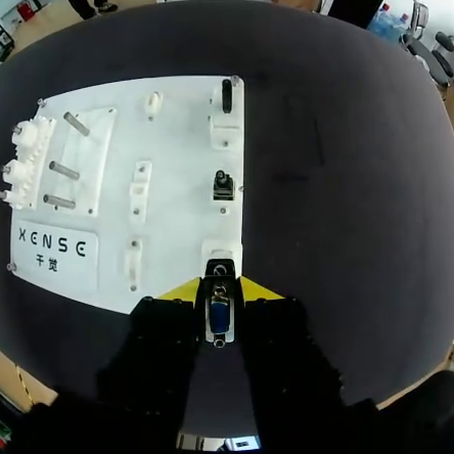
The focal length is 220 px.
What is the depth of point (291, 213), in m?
0.200
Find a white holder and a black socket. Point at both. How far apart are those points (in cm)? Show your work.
White holder: pixel (226, 135), depth ≈ 18.6 cm
Black socket: pixel (222, 185), depth ≈ 17.1 cm
Offset across the image ≈ 4.6 cm
Depth offset = 18.6 − 17.1 = 1.5 cm
Total distance = √(offset across the image² + depth offset²) = √(4.6² + 1.5²) = 4.8 cm
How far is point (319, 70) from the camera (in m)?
0.233
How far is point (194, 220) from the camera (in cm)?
18.8
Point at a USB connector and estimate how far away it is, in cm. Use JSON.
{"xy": [218, 316], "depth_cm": 9.5}
